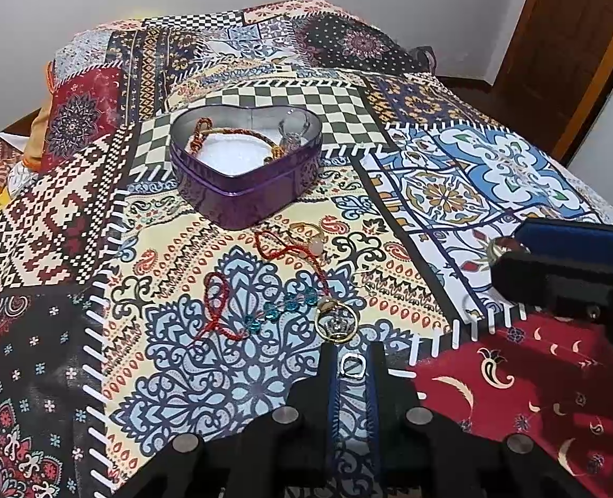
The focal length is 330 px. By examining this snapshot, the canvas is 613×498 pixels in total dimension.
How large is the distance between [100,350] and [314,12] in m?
0.76

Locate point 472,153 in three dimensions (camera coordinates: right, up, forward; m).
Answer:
(0.138, 0.084, 0.241)

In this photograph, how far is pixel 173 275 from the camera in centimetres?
15.7

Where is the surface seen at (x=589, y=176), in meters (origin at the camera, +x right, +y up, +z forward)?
(1.002, 0.291, 0.824)

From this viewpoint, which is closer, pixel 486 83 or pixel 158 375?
pixel 158 375

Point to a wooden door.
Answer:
[580,25]

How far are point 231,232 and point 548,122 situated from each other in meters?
1.96

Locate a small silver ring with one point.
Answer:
(352,364)

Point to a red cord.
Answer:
(218, 303)

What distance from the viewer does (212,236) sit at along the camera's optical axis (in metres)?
0.17

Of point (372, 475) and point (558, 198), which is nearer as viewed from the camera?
point (372, 475)

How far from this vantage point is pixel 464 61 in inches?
64.12

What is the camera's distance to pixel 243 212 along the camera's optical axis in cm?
16.9

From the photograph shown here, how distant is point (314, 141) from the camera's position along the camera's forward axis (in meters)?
0.19

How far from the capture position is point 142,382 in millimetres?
124

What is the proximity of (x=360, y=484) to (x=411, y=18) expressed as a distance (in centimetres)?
186.5

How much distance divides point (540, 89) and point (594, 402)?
6.623ft

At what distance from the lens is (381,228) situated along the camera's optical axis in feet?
0.58

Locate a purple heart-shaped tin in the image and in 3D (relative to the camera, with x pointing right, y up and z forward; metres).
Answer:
(247, 172), at (-0.030, 0.037, 0.156)

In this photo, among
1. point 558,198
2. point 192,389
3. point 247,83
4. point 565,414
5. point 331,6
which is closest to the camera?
point 565,414

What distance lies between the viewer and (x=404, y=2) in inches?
48.71

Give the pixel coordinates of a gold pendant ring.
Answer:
(337, 324)

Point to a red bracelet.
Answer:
(289,247)
